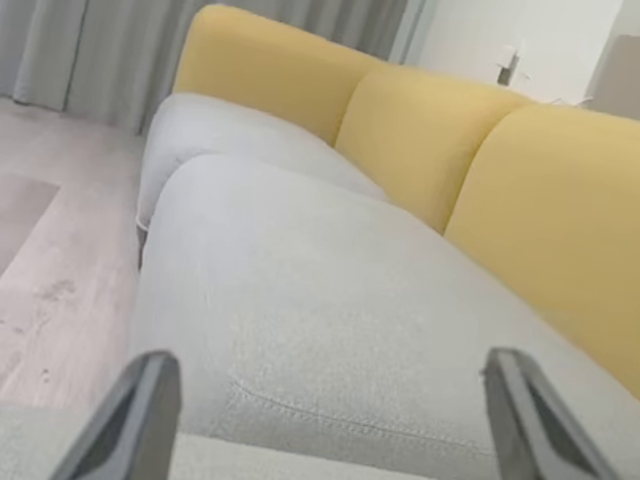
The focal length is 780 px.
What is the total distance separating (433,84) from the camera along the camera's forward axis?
6.979ft

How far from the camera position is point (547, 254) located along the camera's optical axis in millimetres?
1290

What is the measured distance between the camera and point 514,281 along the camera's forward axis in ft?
4.497

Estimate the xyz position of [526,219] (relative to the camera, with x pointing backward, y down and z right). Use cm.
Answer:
(-140.6, -3.5, 37.3)

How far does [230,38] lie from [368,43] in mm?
1058

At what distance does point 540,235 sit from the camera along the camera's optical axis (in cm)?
133.2

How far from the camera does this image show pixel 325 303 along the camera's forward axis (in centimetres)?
78.0

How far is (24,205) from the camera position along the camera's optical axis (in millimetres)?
1976

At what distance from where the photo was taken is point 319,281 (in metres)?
0.848

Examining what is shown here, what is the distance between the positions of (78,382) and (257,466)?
33.52 inches

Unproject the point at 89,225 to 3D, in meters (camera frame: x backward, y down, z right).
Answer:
(-1.992, -0.034, -0.586)

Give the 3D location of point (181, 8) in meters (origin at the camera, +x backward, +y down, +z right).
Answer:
(-3.462, -0.993, -0.598)

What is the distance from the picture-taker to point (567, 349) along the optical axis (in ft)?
3.190

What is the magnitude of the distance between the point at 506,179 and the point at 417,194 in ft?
1.248

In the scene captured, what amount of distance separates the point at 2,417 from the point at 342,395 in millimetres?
313

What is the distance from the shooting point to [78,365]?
4.103 ft
